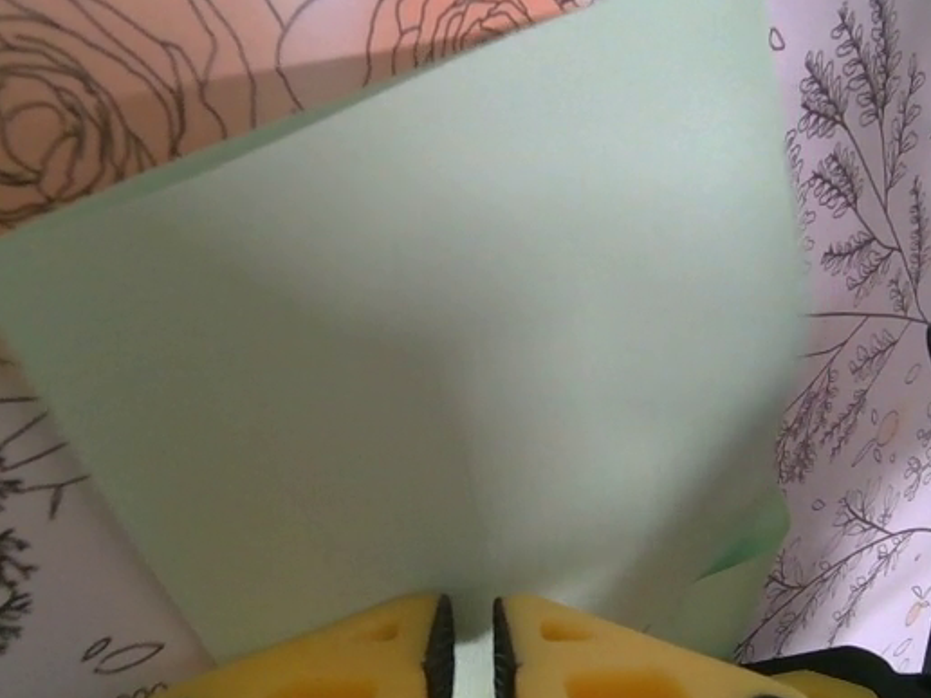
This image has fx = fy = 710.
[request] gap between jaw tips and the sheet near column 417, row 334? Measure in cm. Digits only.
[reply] 4.2
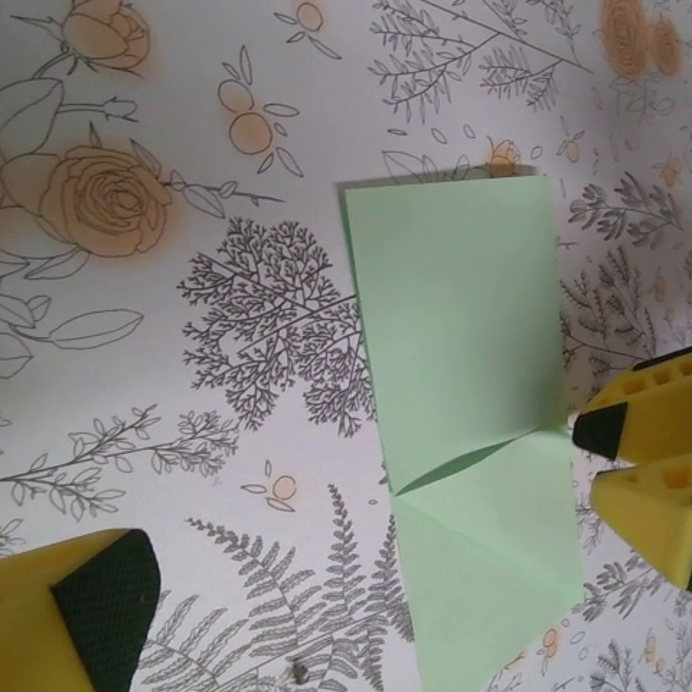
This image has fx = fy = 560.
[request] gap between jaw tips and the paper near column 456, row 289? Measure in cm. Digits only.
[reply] 12.8
